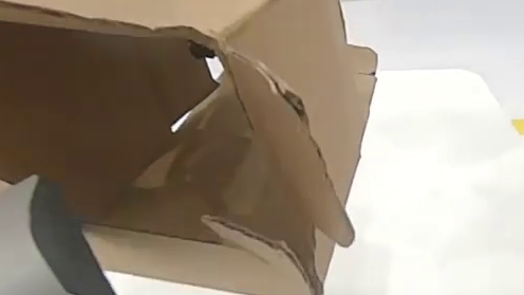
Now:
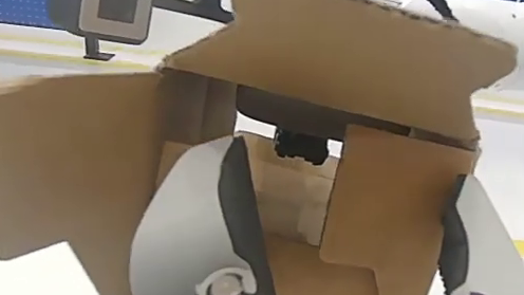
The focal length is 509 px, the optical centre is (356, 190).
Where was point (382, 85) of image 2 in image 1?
moved
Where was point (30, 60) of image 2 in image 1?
hidden
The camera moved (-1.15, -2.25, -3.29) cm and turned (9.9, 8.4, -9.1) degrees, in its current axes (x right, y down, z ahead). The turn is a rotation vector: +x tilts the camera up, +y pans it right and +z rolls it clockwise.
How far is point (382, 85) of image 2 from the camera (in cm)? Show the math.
Same point in image 1: it moved, so can't triangulate
Depth ≈ 10.2 cm
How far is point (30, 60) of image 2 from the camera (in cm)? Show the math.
Same point in image 1: hidden, so can't triangulate
Depth ≈ 271.5 cm
